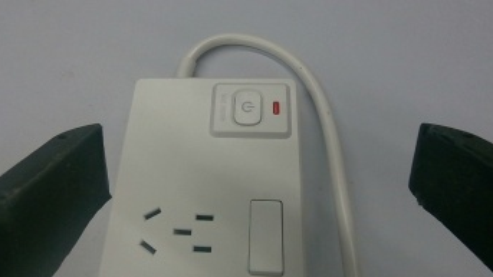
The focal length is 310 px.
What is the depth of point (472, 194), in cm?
7.2
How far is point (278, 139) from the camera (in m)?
0.145
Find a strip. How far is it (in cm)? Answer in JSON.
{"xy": [212, 194], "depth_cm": 13.7}
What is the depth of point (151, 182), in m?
0.143
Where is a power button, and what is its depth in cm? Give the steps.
Location: (247, 109)
Edge pixels: (247, 89), (247, 125)
Apparent size = 125 - 89 = 36 px
Actual size ≈ 1.8 cm
Distance = focal length · actual size / apparent size = 310 · 1.8 / 36 = 15.5 cm
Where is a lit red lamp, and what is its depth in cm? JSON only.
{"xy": [276, 108], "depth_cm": 14.9}
